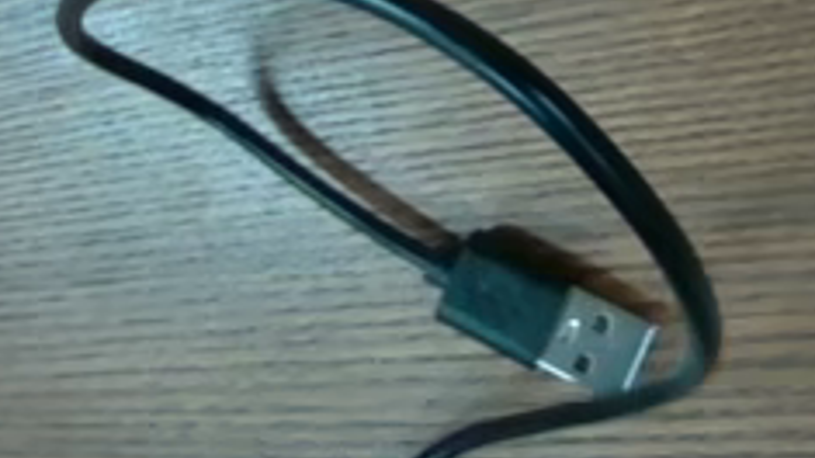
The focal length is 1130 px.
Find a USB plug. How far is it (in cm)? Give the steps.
Location: (515, 307)
Endpoints: (452, 270), (638, 371)
Apparent span = √((638 − 452)² + (371 − 270)²) = 212 px
Real span ≈ 3.0 cm
Distance = focal length × real span ÷ apparent span = 1130 × 3.0 ÷ 212 = 16.0 cm
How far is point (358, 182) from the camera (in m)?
0.17
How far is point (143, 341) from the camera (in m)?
0.20
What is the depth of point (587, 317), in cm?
15.9
